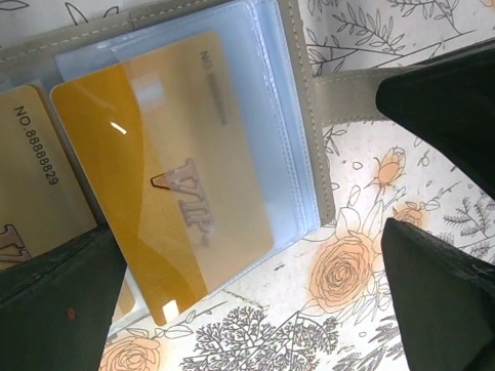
Prompt: I'm about to grab the gold card at (149, 112). How wide is it?
Response: about 2.1 inches

Prompt: i need the depth for the gold card at (149, 112)
Response: about 5.1 inches

